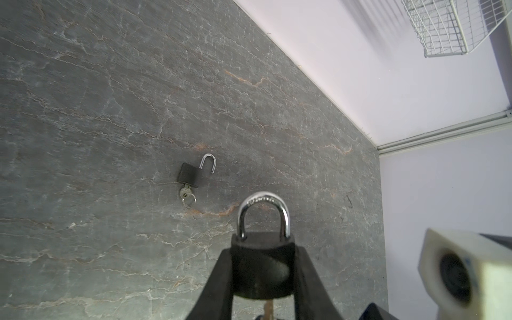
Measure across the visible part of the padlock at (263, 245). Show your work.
Actual span ≈ 3.1 cm
Edges: (231, 245), (295, 245)
Apparent span = 295 − 231 = 64 px
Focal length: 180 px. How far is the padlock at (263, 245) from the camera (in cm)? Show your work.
Depth = focal length × actual span / apparent span = 180 × 3.1 / 64 = 8.7 cm
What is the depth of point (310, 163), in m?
0.472
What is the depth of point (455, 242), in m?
0.080
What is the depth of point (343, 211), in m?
0.513
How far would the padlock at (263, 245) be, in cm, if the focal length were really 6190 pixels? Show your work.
Depth = focal length × actual span / apparent span = 6190 × 3.1 / 64 = 299.8 cm
